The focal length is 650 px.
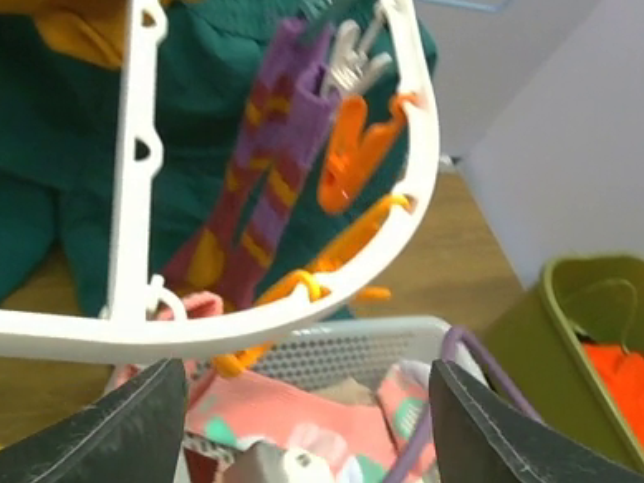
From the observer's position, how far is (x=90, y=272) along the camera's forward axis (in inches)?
24.08

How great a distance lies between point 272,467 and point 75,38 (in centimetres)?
27.5

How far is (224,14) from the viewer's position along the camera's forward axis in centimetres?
43.8

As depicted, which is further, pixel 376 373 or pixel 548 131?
pixel 548 131

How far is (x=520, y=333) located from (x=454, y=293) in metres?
0.162

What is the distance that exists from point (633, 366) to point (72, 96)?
72.6cm

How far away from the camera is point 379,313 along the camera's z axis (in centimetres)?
82.1

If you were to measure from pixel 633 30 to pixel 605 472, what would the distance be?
959mm

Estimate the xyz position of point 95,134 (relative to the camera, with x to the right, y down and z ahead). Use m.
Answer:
(-0.183, -0.085, 0.533)

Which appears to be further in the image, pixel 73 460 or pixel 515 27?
pixel 515 27

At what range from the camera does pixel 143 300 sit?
0.652 ft

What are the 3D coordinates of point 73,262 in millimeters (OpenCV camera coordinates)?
(-233, 20, 613)

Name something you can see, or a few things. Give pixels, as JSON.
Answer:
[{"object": "maroon striped sock", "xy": [265, 169]}, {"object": "hanger", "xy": [0, 328]}, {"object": "orange clips", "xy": [355, 161]}]

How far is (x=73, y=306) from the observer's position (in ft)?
2.074

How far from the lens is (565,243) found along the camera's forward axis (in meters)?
0.982

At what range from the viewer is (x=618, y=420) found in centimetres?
63.3

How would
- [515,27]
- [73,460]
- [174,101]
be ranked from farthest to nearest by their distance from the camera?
1. [515,27]
2. [174,101]
3. [73,460]

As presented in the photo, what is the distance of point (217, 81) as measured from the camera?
44.8 cm
